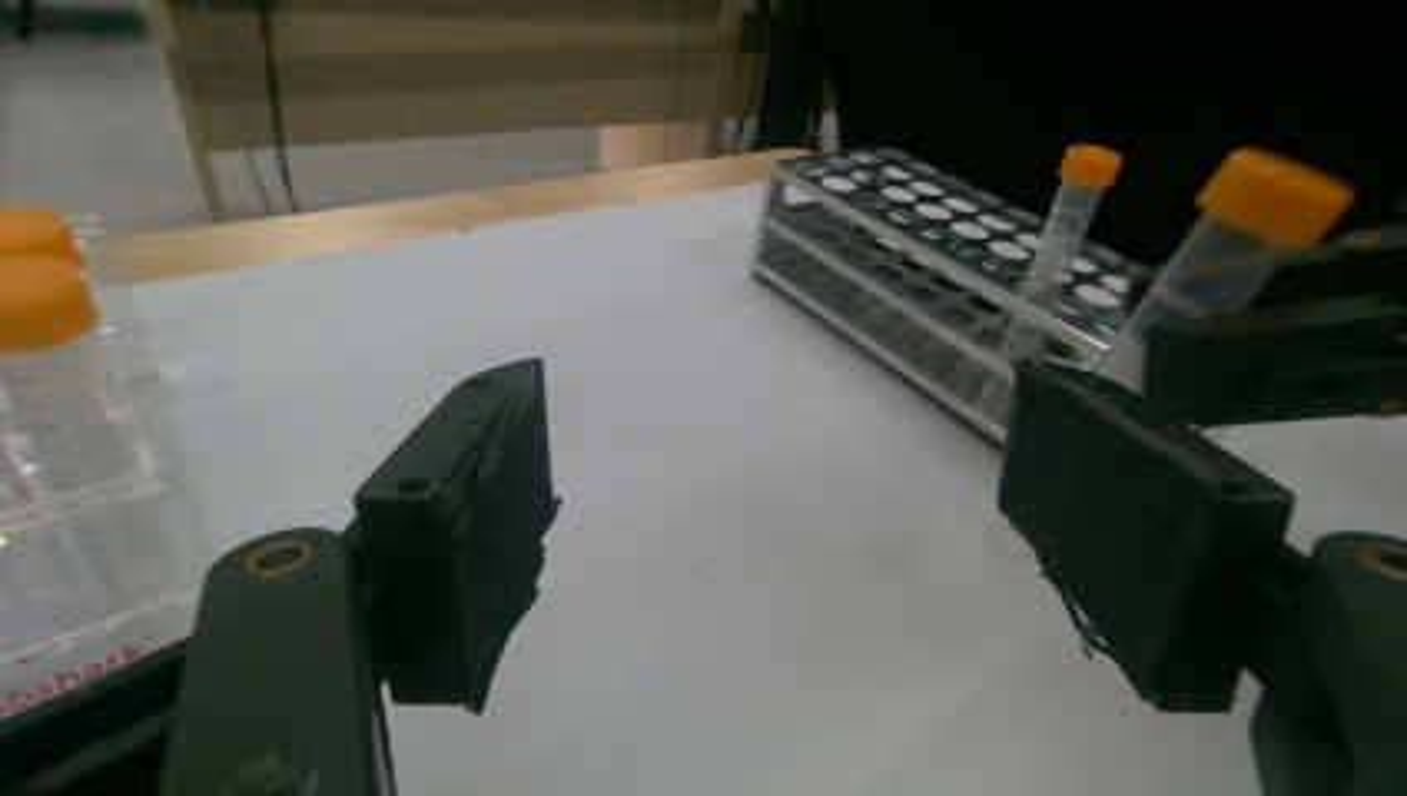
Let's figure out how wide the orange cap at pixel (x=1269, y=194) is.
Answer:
0.8 inches
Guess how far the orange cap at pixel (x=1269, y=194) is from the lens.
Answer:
5.1 inches
